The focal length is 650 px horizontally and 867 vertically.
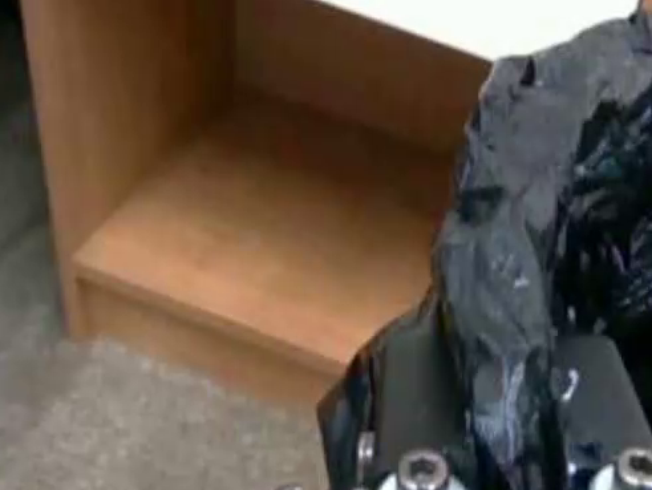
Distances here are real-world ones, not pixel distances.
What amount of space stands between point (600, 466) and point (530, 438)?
1.0cm

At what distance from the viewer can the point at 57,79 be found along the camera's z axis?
49.4 centimetres

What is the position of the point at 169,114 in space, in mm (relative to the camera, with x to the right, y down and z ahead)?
(-143, -89, 649)

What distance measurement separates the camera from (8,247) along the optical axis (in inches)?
26.13

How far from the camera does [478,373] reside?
94 mm

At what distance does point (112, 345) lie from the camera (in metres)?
0.594

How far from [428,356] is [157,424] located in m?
0.468

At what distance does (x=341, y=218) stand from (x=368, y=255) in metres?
0.047

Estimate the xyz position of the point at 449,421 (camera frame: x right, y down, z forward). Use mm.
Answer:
(19, 20, 96)

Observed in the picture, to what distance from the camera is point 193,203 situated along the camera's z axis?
2.029 feet

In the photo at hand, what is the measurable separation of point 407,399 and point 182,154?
1.936 feet

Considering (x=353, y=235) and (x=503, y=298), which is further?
(x=353, y=235)

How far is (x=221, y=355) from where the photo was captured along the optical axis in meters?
0.561

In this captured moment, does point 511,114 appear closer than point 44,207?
Yes

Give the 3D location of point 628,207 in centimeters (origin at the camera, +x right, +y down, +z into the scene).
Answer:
(6.8, -0.7, 13.8)

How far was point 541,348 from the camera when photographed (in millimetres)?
96

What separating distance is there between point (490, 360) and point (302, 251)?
0.497 m

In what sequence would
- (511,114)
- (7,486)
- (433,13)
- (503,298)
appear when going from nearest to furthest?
(503,298)
(511,114)
(433,13)
(7,486)

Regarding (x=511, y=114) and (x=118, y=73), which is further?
(x=118, y=73)

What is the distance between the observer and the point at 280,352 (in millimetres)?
523

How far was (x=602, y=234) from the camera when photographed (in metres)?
0.139

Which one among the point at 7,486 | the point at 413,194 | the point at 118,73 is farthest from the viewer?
the point at 413,194

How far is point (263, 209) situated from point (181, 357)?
0.127m
